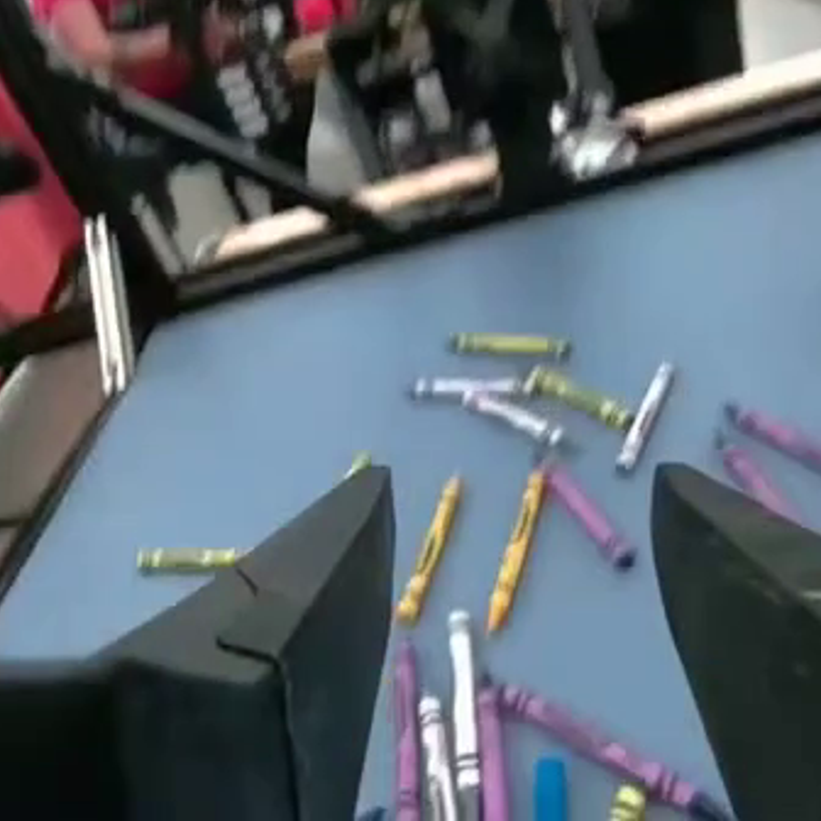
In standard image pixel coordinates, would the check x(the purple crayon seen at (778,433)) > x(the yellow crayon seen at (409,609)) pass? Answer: yes
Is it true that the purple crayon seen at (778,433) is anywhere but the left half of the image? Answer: yes
